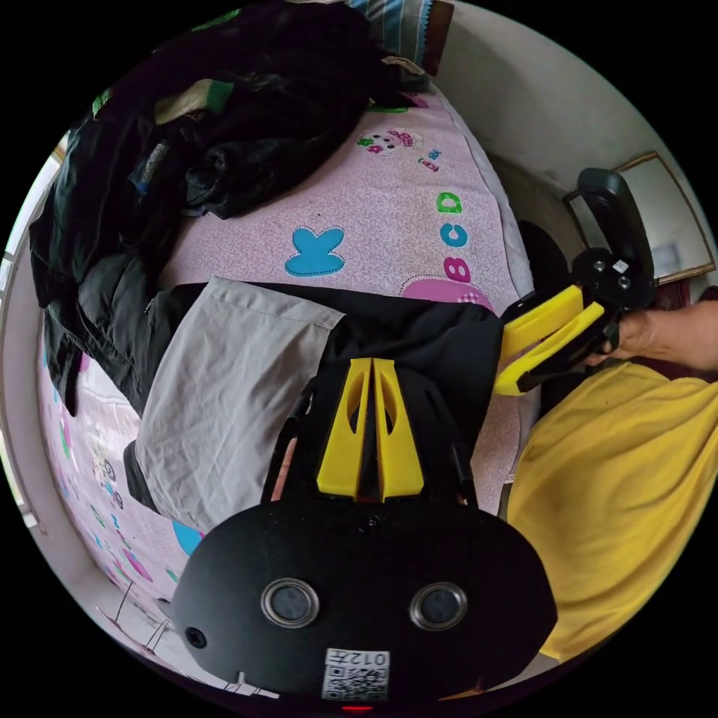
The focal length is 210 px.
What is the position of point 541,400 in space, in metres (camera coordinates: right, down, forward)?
(0.287, 0.058, 0.260)

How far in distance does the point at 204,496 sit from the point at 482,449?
0.360m

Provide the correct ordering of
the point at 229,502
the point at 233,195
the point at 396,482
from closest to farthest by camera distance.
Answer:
the point at 396,482 < the point at 229,502 < the point at 233,195

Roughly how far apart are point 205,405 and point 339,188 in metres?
0.364

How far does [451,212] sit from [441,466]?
1.189 feet

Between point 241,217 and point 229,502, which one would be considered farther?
point 241,217

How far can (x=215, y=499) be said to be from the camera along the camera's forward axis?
174 mm

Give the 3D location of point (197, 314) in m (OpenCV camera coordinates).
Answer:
(-0.173, -0.052, 0.175)

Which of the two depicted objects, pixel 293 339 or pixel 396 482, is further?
pixel 293 339

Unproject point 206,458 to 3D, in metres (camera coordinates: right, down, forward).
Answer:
(-0.171, 0.101, 0.175)

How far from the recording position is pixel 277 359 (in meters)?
0.176

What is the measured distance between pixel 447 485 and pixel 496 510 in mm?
330

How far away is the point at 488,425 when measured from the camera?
0.247 m

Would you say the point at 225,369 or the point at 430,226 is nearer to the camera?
the point at 225,369

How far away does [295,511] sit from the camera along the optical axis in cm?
4.8

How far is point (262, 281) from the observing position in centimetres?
24.7

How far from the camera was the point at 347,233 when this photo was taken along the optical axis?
261 mm

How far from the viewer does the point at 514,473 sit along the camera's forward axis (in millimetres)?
251

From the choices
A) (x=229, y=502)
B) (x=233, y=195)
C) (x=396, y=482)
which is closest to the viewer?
(x=396, y=482)

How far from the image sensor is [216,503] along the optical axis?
174 mm

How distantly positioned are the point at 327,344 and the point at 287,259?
0.535ft

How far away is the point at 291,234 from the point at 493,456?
42.8cm

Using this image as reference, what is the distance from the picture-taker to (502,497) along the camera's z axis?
252 mm
